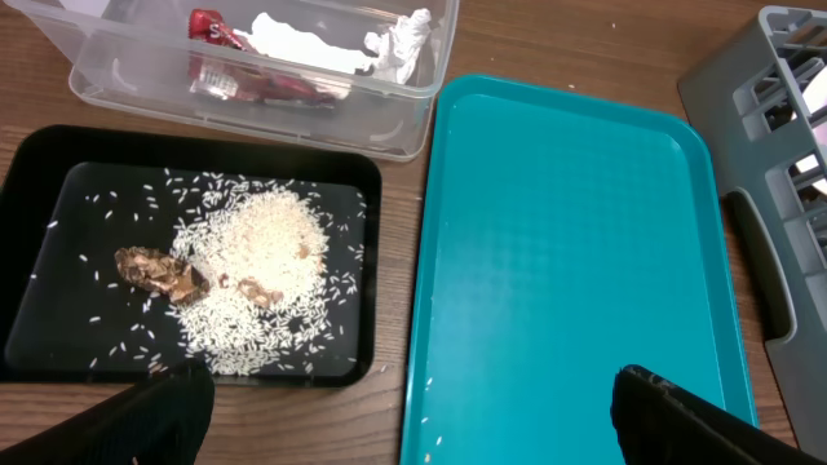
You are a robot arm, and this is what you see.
Q: lateral delta fingertips to the brown food scrap at <150, 270>
In meters, please. Tell me briefly.
A: Best guess: 0.192m to the left.
Q: Please tell me the depth of the teal tray at <575, 283> as seen from the camera. In meters, please. Tell me briefly.
A: About 0.384m from the camera.
Q: Determine if the end effector, advanced 0.089m along its pointing direction, would still be short of the brown food scrap at <150, 270>. Yes or no?
A: yes
